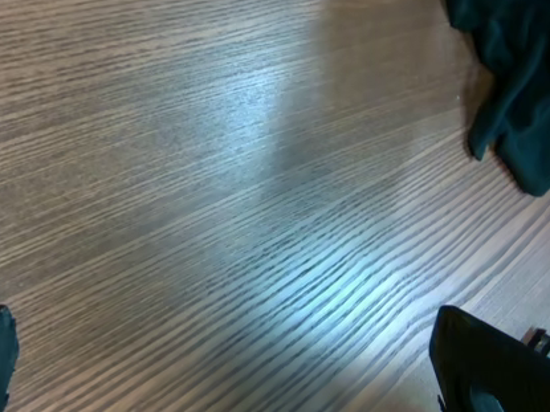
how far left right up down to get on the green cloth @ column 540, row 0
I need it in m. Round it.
0.28 to the right, 0.04 up
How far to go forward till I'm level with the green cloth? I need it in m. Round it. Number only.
0.34
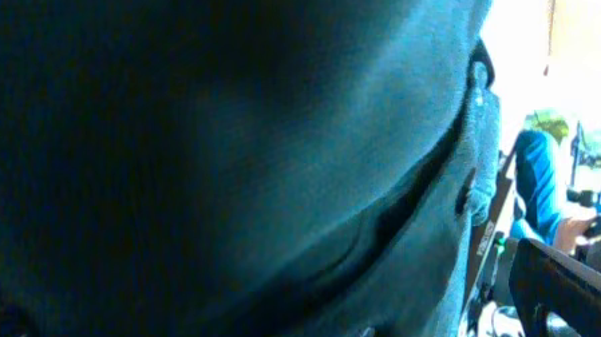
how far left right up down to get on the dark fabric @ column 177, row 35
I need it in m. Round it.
0.02 to the left, 0.05 up
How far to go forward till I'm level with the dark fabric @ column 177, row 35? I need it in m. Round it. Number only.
0.01
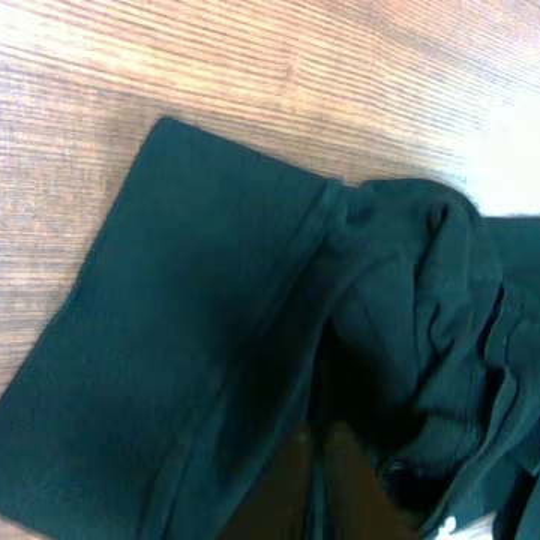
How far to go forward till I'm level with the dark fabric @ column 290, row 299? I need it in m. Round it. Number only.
0.09
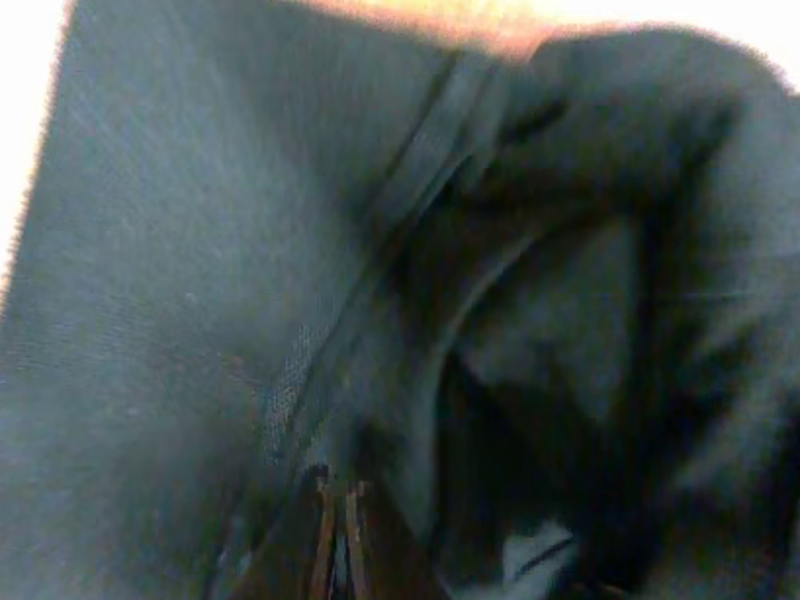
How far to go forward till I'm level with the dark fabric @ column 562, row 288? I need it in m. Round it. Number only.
0.05
